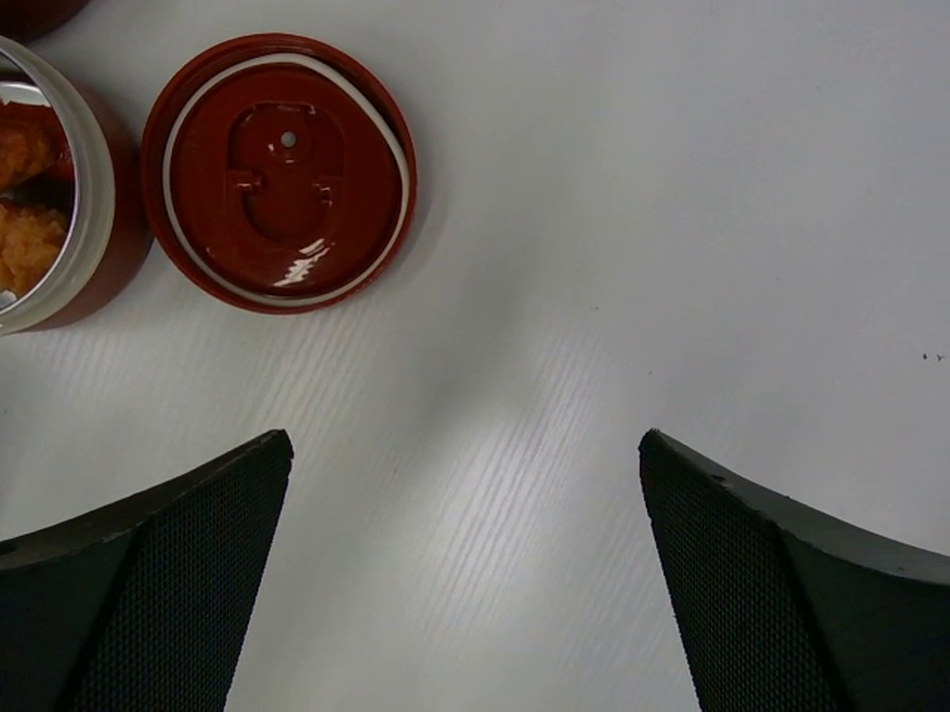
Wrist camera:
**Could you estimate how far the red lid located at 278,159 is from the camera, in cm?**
I'd estimate 25.3 cm.

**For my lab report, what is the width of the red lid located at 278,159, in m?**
I'd estimate 0.114 m.

